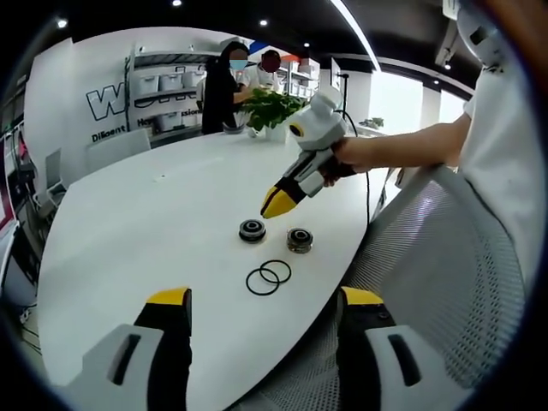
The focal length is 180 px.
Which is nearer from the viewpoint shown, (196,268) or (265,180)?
(196,268)

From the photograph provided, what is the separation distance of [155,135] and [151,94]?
53.8cm

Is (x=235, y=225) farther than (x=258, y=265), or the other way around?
(x=235, y=225)

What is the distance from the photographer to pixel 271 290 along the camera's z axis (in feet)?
0.714

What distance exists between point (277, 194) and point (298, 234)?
75 millimetres

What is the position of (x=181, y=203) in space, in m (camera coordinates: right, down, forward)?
(-0.212, -0.015, 0.387)

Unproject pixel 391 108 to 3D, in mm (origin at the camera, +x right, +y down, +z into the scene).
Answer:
(3375, -2849, 3659)

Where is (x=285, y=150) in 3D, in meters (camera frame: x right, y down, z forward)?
(0.064, -0.274, 0.802)

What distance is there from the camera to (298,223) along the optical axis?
34.1 cm

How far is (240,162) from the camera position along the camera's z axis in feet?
2.074

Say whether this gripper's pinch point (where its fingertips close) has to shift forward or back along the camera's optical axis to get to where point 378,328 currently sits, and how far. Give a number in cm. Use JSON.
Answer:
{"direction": "back", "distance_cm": 5.7}

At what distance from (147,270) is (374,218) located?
1.533 feet

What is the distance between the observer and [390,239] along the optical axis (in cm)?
26.6

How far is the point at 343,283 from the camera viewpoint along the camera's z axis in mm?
256

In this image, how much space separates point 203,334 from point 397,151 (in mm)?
370

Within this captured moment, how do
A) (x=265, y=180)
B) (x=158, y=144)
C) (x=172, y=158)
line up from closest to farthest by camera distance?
(x=265, y=180) < (x=172, y=158) < (x=158, y=144)

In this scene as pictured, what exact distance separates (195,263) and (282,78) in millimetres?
4019

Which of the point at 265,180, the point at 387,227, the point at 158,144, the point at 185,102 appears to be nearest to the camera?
the point at 387,227

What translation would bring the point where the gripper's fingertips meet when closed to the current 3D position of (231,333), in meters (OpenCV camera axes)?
(-0.048, 0.079, 0.048)

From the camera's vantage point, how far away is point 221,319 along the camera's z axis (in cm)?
17.7

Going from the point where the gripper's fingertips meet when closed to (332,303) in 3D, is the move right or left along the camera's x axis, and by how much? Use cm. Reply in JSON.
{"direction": "right", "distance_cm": 8.0}

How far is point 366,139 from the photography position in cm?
24.1

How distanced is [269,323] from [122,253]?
277 millimetres

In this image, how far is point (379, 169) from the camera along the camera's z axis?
26.52 inches

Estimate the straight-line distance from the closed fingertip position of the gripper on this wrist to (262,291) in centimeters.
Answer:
11.1

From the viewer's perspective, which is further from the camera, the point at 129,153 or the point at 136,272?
the point at 129,153

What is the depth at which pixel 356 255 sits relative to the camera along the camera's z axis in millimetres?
297
